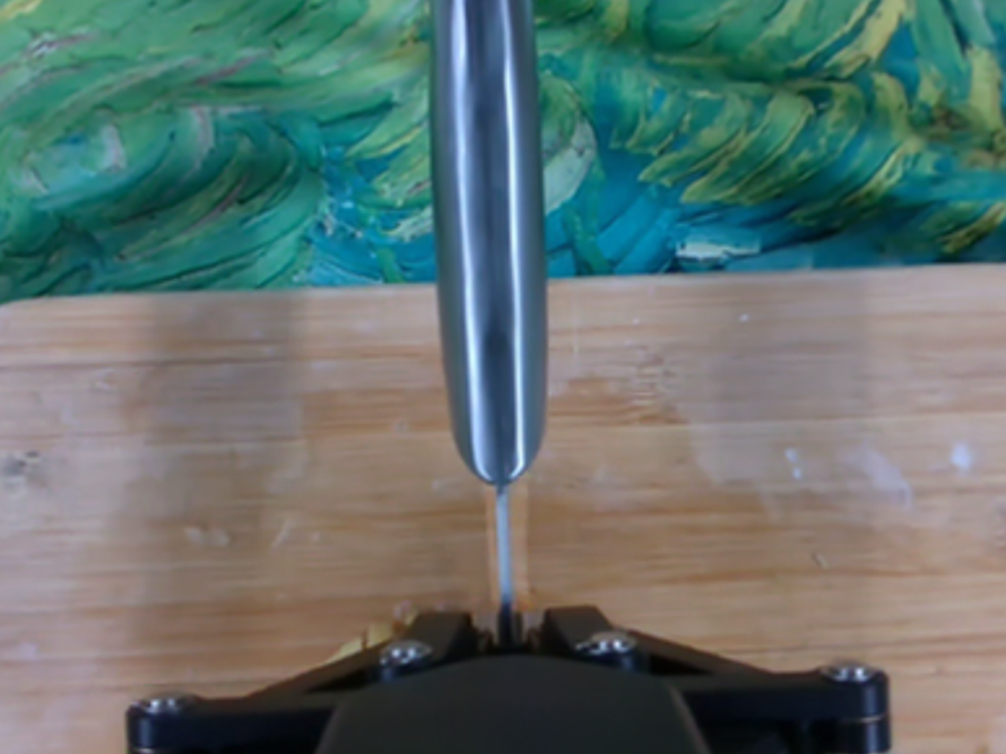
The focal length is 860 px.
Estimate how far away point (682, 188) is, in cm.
24.7
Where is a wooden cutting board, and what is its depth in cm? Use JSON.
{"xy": [913, 469], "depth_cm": 24.3}
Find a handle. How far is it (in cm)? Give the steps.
Location: (487, 107)
Edges: (435, 196), (542, 193)
Size in pixels = √((542 - 435)² + (196 - 193)²) = 107 px
Real size ≈ 2.1 cm
Depth = focal length · real size / size in pixels = 860 · 2.1 / 107 = 16.9 cm
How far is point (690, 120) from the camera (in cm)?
24.3
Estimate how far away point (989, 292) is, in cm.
24.5
